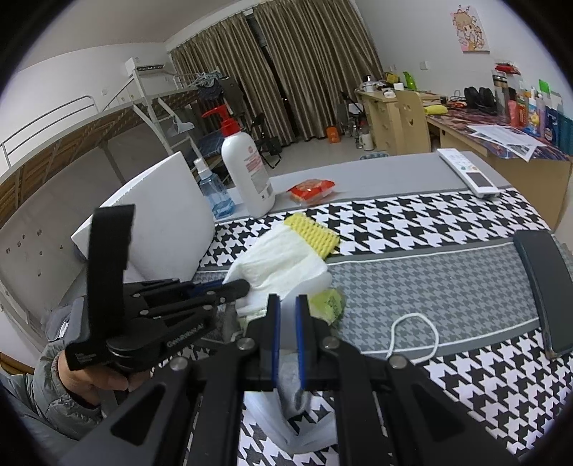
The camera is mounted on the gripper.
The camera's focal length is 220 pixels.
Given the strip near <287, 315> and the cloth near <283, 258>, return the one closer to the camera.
The strip
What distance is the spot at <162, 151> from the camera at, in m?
Approx. 2.7 m
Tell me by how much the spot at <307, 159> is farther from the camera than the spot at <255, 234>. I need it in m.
Approx. 2.4 m
